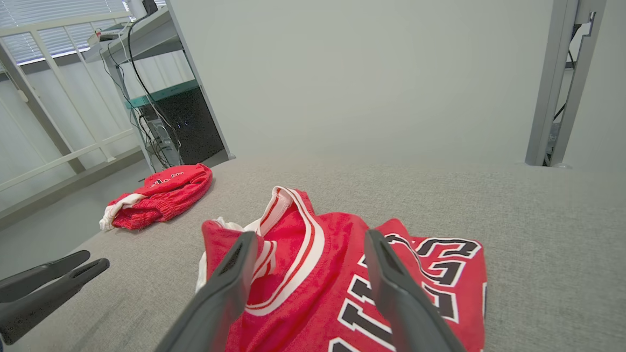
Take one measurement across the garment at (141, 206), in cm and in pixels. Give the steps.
Physical size ~ 20.7 cm
Edge pixels: (100, 227), (211, 172)
Apparent size = sqrt((211 - 100)**2 + (227 - 172)**2) = 124 px
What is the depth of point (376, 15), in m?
0.559
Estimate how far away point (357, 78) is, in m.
0.656
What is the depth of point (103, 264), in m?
0.218
